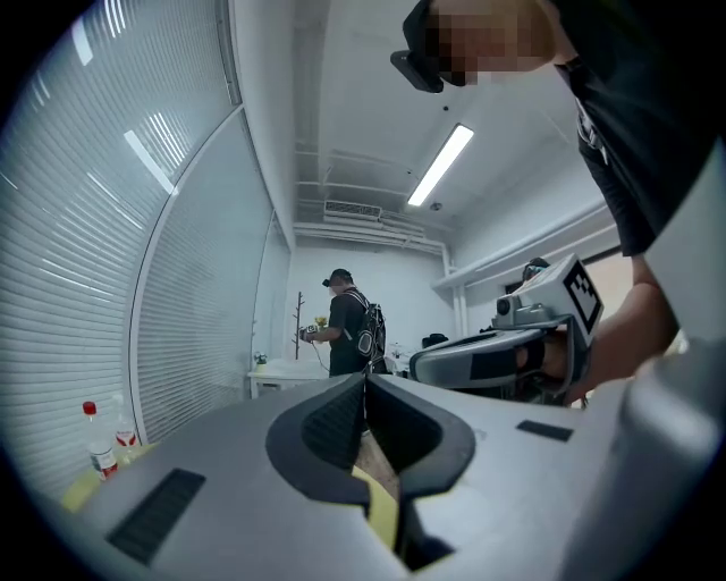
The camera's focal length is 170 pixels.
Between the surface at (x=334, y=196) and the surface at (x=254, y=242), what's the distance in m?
2.07
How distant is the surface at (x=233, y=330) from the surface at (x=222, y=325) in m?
0.15
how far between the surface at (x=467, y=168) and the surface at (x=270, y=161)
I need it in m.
2.69
